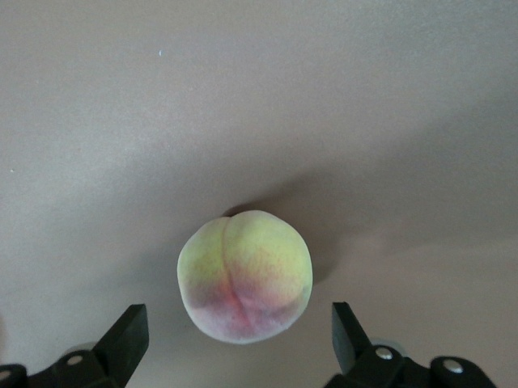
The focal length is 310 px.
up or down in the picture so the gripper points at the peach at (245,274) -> up
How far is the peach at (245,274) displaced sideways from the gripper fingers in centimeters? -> right: 0.3cm
